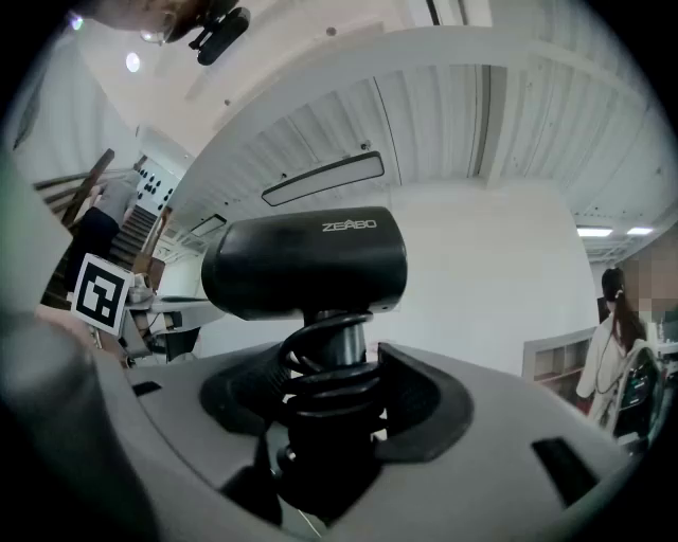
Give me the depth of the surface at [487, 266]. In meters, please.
I'd say 0.988 m.
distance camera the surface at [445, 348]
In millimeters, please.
Roughly 947 mm from the viewpoint.
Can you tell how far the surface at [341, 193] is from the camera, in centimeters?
I'd say 181.0 cm.
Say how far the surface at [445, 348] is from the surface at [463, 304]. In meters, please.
roughly 0.351 m
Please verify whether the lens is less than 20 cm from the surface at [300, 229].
yes
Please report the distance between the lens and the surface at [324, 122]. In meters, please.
Roughly 1.034 m from the viewpoint.
